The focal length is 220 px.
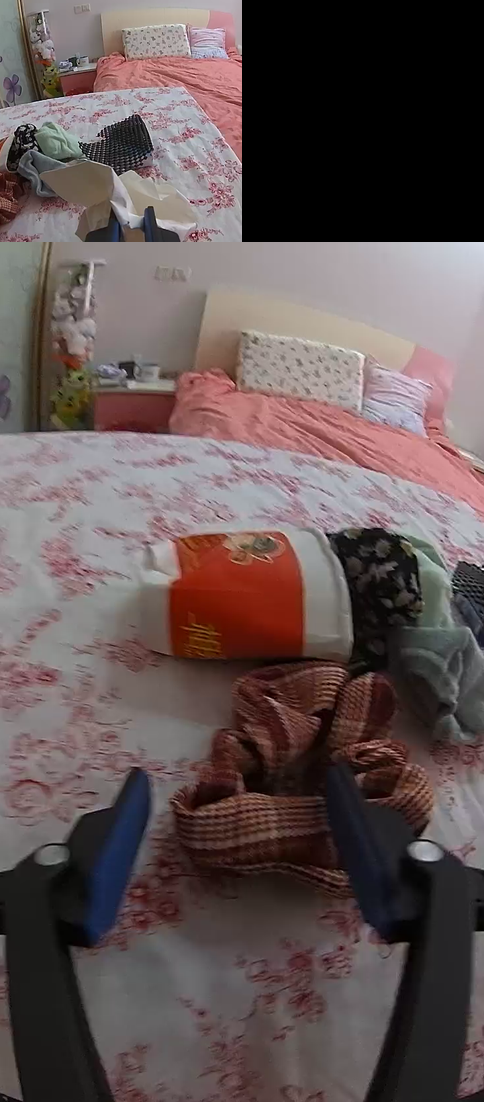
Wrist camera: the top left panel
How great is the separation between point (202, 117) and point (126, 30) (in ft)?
6.572

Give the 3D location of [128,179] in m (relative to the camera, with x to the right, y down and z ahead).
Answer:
(0.005, 0.039, 0.142)

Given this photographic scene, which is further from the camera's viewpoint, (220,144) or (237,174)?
(220,144)

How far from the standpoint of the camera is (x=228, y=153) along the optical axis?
269mm

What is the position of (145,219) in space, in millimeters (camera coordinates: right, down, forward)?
(12, 49, 102)

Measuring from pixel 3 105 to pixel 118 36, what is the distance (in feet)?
4.431

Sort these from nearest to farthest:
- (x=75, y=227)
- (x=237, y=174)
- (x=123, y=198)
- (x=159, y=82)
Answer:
(x=123, y=198)
(x=75, y=227)
(x=237, y=174)
(x=159, y=82)

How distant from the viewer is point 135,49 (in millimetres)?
2120

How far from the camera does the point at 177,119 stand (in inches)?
14.65

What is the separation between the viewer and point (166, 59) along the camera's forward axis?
6.736ft

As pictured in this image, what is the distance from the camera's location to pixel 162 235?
8.6 centimetres

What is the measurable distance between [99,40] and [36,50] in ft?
2.315

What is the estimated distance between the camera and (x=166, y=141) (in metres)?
0.308

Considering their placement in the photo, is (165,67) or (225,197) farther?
(165,67)

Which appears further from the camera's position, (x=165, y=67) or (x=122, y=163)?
(x=165, y=67)

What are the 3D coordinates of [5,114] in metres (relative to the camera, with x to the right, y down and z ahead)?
(-0.292, -0.029, 0.505)

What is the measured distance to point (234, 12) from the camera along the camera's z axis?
2187mm

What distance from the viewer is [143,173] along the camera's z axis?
0.251 m

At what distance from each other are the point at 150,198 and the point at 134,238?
1.31 inches

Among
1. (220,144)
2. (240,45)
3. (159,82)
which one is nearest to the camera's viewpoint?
(220,144)

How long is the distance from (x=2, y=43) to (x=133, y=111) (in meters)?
1.955

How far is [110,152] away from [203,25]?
242.0cm

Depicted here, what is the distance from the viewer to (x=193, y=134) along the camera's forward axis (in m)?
0.320
